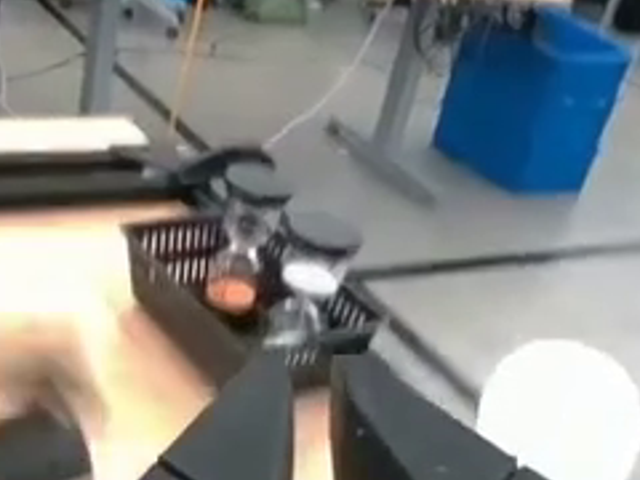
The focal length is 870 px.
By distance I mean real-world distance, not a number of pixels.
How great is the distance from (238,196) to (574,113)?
2.94 m

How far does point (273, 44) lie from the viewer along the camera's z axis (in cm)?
445.5

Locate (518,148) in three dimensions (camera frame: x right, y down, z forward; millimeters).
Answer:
(719, -340, 3293)

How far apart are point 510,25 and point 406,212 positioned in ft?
2.71

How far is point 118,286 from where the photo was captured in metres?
0.59

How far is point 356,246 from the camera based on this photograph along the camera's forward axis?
51.5cm

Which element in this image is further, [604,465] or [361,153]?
[361,153]

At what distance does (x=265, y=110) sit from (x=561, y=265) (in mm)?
1353

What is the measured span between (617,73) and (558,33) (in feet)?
0.86

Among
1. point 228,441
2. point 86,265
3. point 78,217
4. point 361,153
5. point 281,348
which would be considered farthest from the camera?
point 361,153

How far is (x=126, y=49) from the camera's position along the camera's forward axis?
12.515 ft

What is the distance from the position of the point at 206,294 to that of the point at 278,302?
0.202ft

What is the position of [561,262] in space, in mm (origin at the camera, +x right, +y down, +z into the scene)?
(769, 74, 2905)

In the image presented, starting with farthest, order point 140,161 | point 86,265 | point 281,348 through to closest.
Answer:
point 140,161 → point 86,265 → point 281,348

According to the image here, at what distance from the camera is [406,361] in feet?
7.08

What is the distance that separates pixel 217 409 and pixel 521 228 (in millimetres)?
3099

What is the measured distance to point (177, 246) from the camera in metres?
0.59

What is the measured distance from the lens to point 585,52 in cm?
332.0

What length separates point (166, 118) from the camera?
3.19m

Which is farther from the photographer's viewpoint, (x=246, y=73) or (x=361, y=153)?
(x=246, y=73)

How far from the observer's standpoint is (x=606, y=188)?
3.69 meters

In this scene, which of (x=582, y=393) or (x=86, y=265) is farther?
(x=86, y=265)

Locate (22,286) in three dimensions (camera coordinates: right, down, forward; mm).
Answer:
(-200, 31, 562)
